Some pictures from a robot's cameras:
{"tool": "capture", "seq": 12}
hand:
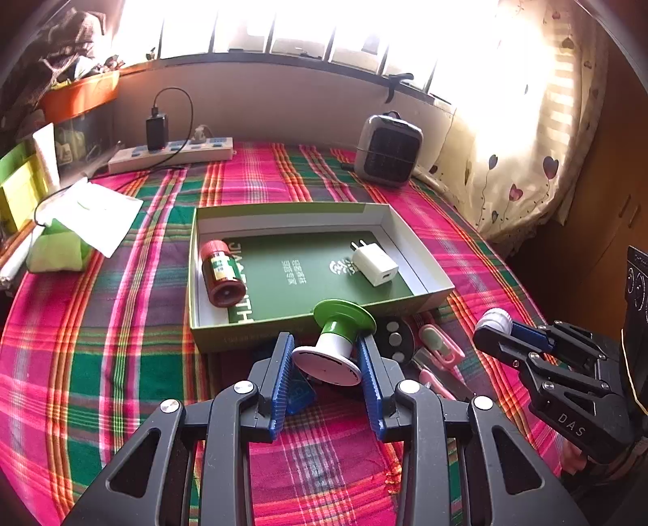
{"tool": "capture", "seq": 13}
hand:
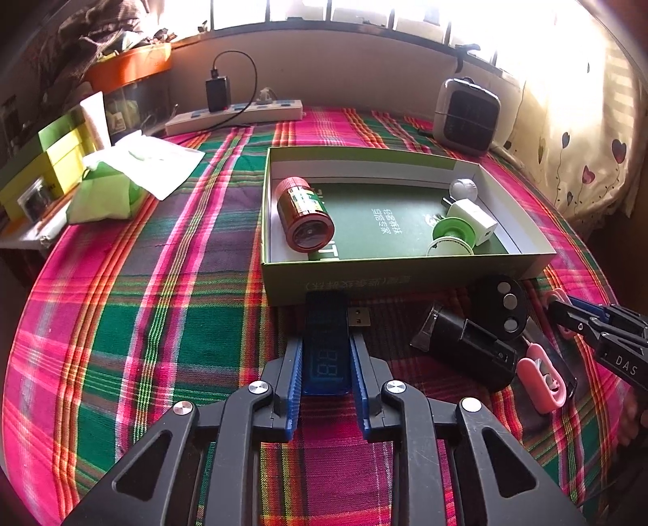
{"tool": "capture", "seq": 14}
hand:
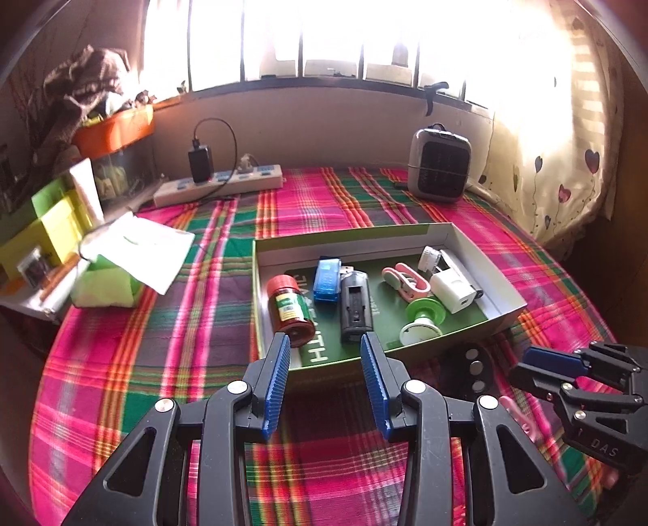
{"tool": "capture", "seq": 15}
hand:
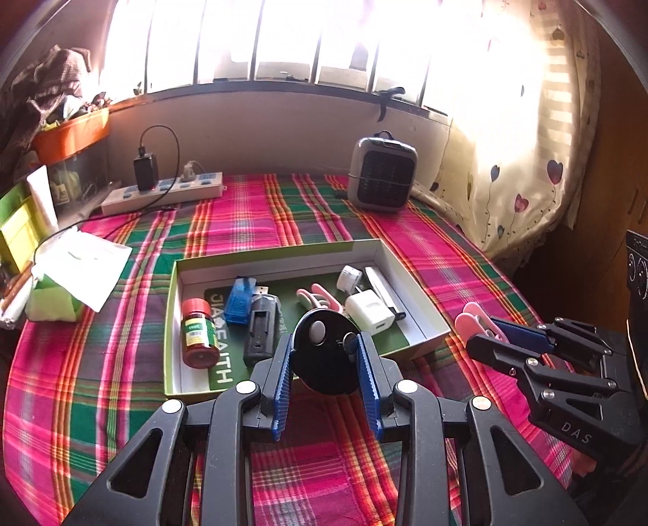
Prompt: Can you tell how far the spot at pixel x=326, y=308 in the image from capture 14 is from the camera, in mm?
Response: about 220 millimeters

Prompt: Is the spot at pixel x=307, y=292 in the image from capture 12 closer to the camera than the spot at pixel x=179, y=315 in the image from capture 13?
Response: no

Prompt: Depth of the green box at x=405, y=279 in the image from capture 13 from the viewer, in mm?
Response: about 136 millimeters

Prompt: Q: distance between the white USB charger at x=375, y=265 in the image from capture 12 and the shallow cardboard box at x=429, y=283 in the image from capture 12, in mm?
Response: about 73 millimeters

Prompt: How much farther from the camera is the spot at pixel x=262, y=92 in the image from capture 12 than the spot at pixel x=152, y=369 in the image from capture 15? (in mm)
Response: 285 millimeters

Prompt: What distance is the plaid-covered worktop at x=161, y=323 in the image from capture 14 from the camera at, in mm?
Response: about 200 millimeters

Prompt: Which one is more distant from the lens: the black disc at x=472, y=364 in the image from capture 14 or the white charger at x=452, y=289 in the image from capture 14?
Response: the white charger

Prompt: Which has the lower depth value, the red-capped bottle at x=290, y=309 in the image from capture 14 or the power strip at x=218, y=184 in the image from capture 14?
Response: the red-capped bottle

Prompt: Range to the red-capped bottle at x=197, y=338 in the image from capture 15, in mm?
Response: about 169 millimeters

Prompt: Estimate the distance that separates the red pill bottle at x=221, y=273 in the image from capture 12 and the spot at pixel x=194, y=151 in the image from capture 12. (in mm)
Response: about 327 millimeters

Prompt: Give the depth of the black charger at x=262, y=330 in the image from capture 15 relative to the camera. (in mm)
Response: about 198 millimeters

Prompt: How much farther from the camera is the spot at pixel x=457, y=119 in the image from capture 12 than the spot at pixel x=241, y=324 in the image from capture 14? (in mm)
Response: 299 millimeters

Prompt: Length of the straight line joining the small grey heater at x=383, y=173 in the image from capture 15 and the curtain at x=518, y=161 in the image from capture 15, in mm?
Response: about 423 millimeters

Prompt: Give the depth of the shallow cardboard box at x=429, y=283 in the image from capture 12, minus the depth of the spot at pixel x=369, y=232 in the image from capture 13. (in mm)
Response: 78 millimeters

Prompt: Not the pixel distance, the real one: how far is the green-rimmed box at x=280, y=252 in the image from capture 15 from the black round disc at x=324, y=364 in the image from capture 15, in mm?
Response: about 175 millimeters

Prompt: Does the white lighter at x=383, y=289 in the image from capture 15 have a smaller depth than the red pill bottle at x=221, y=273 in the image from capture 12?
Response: no

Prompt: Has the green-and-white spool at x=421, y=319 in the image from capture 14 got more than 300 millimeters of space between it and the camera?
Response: no

